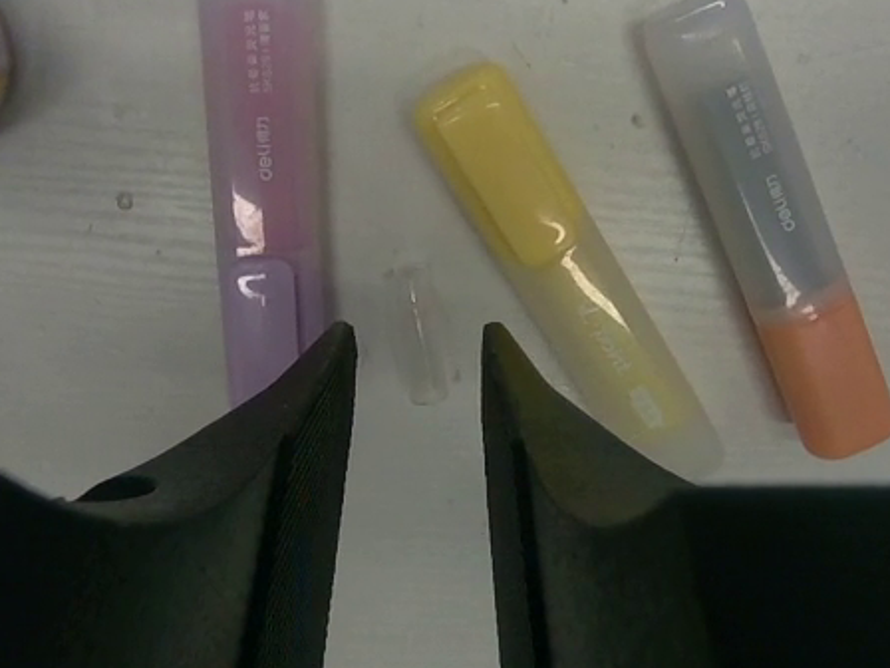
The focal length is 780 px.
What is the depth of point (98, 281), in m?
0.187
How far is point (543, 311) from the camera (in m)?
0.183
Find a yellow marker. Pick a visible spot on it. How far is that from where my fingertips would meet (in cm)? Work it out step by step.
Where the fingertips would meet: pixel (408, 382), depth ≈ 14.8 cm
Yellow marker: pixel (489, 150), depth ≈ 16.7 cm
Forward = object depth - fingertip depth = 16.7 - 14.8 = 1.9 cm
Right of the fingertips ≈ 1.6 cm
Down from the fingertips ≈ -4.7 cm
Straight-line distance = √(forward² + right² + down²) = √(1.9² + 1.6² + (-4.7)²) = 5.3 cm
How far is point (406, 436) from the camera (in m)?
0.200
